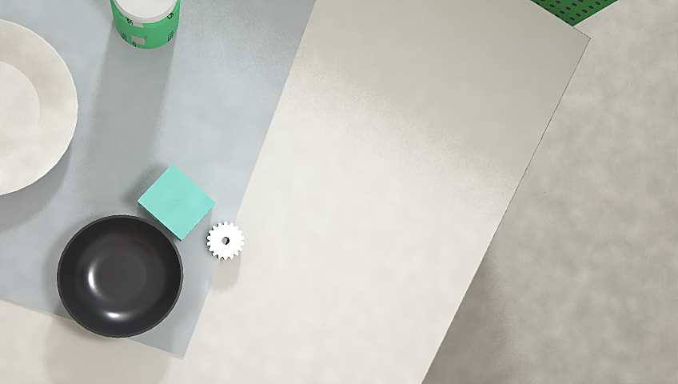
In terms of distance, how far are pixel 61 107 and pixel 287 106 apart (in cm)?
27.2

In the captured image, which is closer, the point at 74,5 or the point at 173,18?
the point at 173,18

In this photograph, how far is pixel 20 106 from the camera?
3.092ft

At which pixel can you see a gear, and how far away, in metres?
(231,237), 0.967 metres

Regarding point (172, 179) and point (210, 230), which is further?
point (210, 230)

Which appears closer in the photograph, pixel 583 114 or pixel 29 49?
pixel 29 49

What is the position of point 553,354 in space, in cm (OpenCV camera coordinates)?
(47.7, 36.0, 178.2)

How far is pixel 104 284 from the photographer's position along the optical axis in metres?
0.945

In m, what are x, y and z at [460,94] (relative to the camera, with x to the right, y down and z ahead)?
(0.162, -0.130, 1.070)

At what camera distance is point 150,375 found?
0.952 m

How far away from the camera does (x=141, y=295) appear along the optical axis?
0.952 meters

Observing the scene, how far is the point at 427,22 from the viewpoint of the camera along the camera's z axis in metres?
1.069

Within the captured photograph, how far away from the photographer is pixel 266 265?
3.260ft

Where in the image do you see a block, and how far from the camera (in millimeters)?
(176,202), 917 millimeters

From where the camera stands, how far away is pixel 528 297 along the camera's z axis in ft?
5.845

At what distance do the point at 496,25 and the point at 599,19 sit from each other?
905mm

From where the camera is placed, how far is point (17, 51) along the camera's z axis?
941mm

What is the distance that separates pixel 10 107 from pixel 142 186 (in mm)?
177

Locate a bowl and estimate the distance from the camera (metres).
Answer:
(120,276), 0.949 metres

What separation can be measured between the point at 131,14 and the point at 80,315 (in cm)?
34.3
